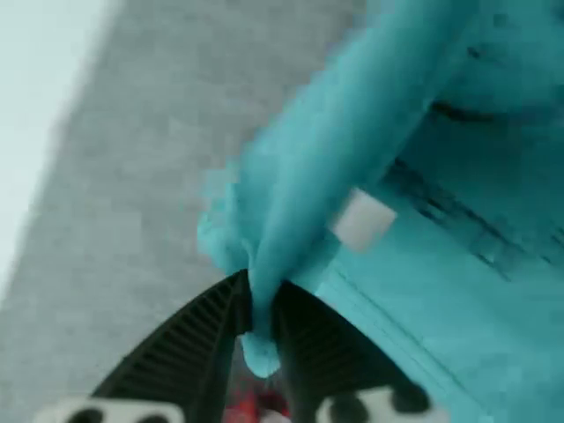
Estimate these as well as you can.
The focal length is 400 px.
Who's closer to the camera, the point at [158, 360] or the point at [107, 231]? The point at [158, 360] is closer.
What distance separates the point at [112, 307] from the point at [107, 231]? About 0.055 meters.
I'd like the distance from the camera to the point at [136, 209]. About 0.265 meters.
Camera distance of the point at [112, 307]? Roughly 0.286 meters.
Say the depth of the point at [84, 296]. The depth is 0.304 meters.
The point at [67, 122] to the point at [100, 242], how far? Around 0.097 meters, point to point.
What's the straight distance from the point at [158, 360] over to the point at [136, 209]? I get 0.192 meters.
